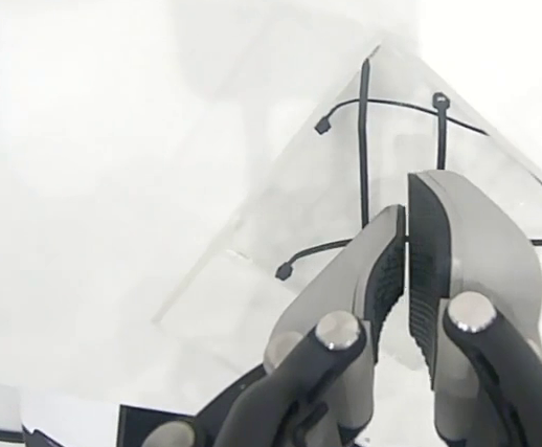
depth reading for pixel x=264, y=310 = 17.8 cm
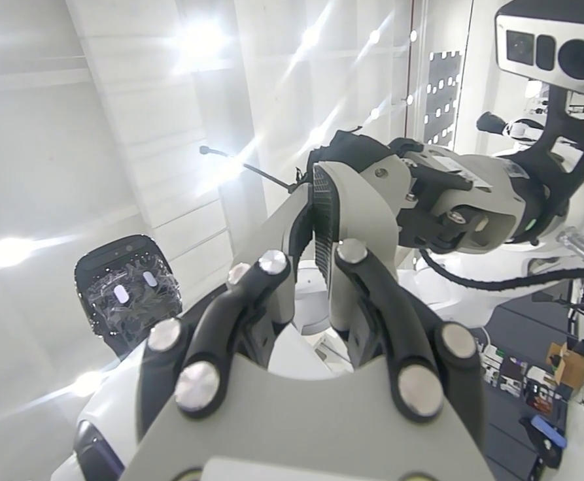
depth reading for pixel x=360, y=269 = 8.6 cm
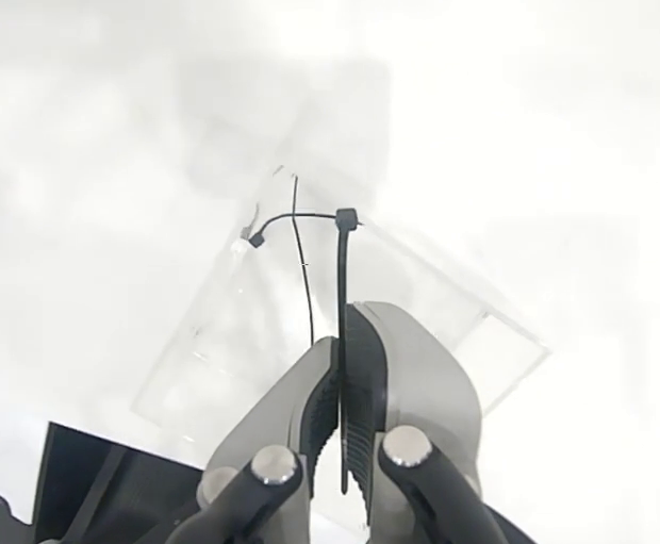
depth reading for pixel x=534, y=116 = 15.6 cm
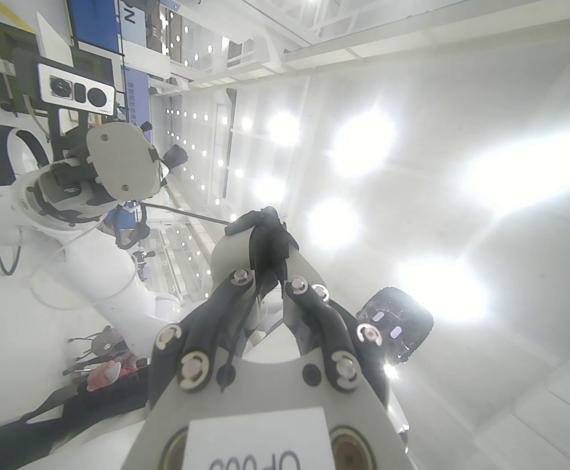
depth reading for pixel x=233, y=150 = 617.8 cm
